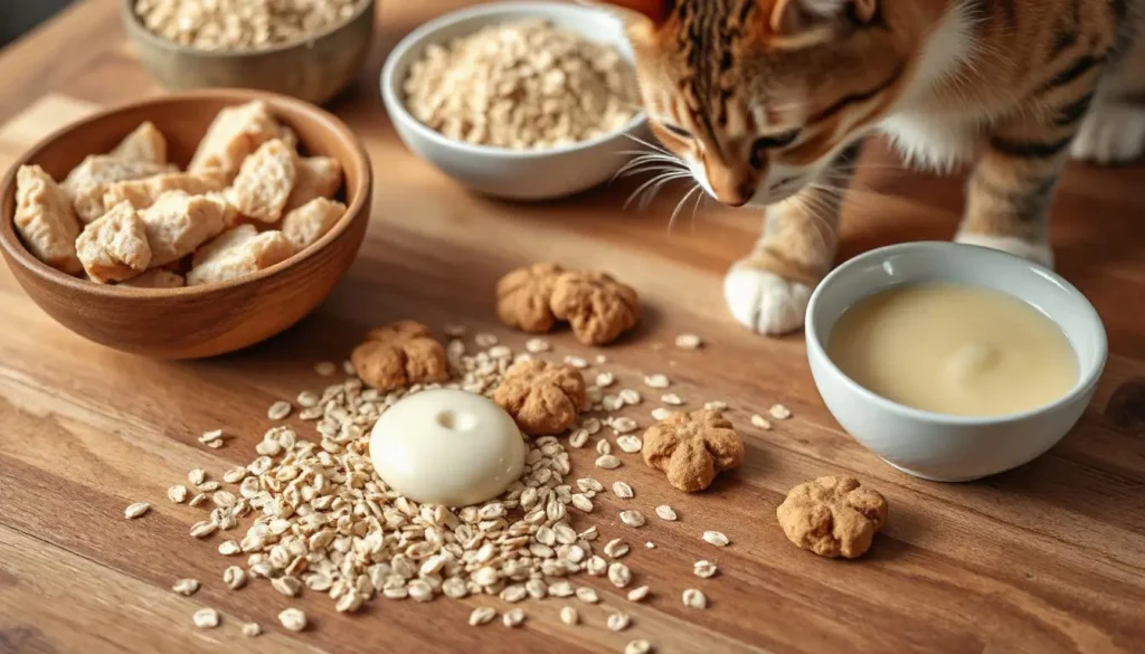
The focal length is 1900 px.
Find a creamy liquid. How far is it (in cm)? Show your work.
Location: (953, 349)
Endpoints: (831, 333), (1077, 366)
Apparent size = √((1077 - 831)² + (366 - 333)²) = 248 px
Real size ≈ 9.1 cm
Distance = focal length × real size / apparent size = 1900 × 9.1 / 248 = 69.7 cm
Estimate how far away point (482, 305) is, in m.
0.790
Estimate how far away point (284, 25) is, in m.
0.879
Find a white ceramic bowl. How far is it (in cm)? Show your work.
Location: (942, 430)
Endpoints: (808, 341), (1095, 382)
Apparent size = √((1095 - 808)² + (382 - 341)²) = 290 px
Real size ≈ 10.4 cm
Distance = focal length × real size / apparent size = 1900 × 10.4 / 290 = 68.1 cm
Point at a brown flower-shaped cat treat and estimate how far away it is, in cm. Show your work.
Location: (832, 517)
Endpoints: (776, 515), (886, 517)
Apparent size = √((886 - 776)² + (517 - 515)²) = 110 px
Real size ≈ 3.9 cm
Distance = focal length × real size / apparent size = 1900 × 3.9 / 110 = 67.4 cm
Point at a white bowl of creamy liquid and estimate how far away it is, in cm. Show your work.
Location: (953, 358)
Endpoints: (808, 337), (1099, 376)
Apparent size = √((1099 - 808)² + (376 - 337)²) = 294 px
Real size ≈ 10.8 cm
Distance = focal length × real size / apparent size = 1900 × 10.8 / 294 = 69.8 cm
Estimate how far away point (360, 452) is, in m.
0.715
